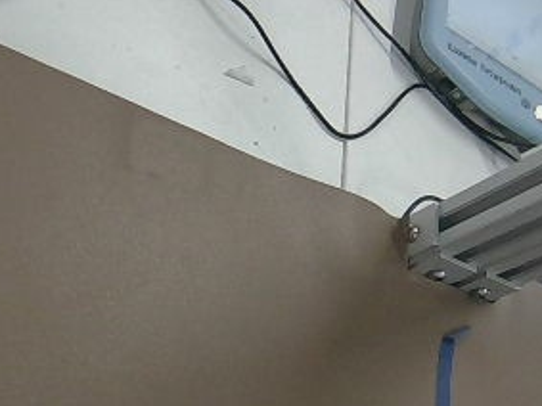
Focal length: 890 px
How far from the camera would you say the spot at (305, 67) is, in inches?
26.4in

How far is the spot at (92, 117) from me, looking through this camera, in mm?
409mm

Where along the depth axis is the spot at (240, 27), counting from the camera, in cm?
64.6cm

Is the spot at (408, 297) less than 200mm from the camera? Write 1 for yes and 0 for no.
0

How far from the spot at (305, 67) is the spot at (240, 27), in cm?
5.8cm

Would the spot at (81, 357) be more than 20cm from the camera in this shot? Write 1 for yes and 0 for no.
1

